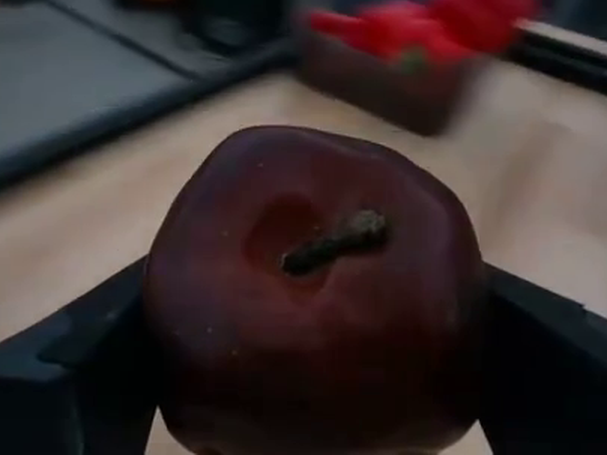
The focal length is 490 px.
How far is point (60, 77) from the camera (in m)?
2.12
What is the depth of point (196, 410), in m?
0.08
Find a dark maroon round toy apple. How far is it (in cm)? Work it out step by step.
Location: (314, 287)
Edge pixels: (143, 290), (486, 290)
Size in pixels = 486 − 143 = 343 px
True size ≈ 5.6 cm
Depth = focal length × true size ÷ size in pixels = 490 × 5.6 ÷ 343 = 8.0 cm
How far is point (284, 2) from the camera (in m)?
2.48
